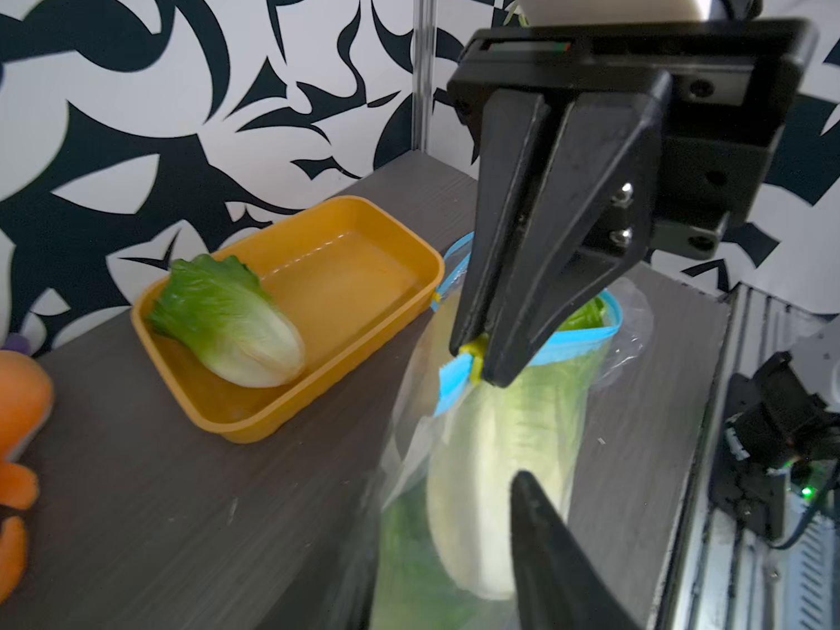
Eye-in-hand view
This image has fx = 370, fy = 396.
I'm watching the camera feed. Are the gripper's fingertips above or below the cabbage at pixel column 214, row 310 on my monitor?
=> In the image, the gripper's fingertips are below the cabbage at pixel column 214, row 310.
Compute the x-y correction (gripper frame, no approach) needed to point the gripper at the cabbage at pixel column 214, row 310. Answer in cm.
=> It's 24.8 cm left and 12.5 cm down in the gripper's frame.
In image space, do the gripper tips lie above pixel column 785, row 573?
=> Yes.
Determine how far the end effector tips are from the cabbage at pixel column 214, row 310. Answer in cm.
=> About 40.4 cm from the cabbage at pixel column 214, row 310.
